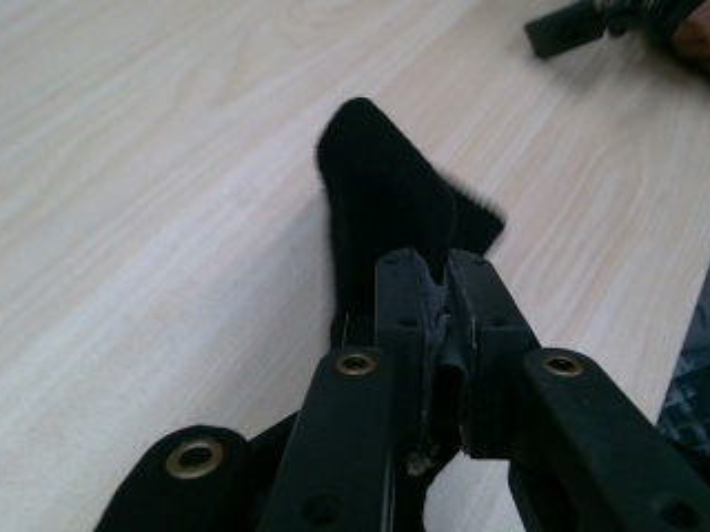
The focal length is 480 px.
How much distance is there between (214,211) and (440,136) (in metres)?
0.120

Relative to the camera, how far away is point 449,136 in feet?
0.814

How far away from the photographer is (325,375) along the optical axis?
70 millimetres

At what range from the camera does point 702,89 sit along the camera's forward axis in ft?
0.969

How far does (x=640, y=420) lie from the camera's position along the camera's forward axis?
5.8 cm

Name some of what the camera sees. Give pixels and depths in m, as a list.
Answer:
- fuzzy-edged sock (384, 200): 0.134 m

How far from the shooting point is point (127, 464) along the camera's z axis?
0.528ft

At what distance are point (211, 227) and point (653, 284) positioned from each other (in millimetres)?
203

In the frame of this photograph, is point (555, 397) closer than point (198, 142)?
Yes

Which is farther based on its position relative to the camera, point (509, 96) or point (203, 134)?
point (509, 96)

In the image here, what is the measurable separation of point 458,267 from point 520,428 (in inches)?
1.57

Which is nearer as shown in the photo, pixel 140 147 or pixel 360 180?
pixel 360 180

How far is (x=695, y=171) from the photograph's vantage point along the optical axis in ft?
0.846

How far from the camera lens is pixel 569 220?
23.0 cm

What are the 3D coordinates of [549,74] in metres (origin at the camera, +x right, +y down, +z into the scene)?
(0.118, -0.117, 0.283)

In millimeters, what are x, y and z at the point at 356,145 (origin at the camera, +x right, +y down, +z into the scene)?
(1, -38, 149)

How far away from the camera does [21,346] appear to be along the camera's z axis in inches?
6.90

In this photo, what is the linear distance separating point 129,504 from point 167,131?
0.204 meters
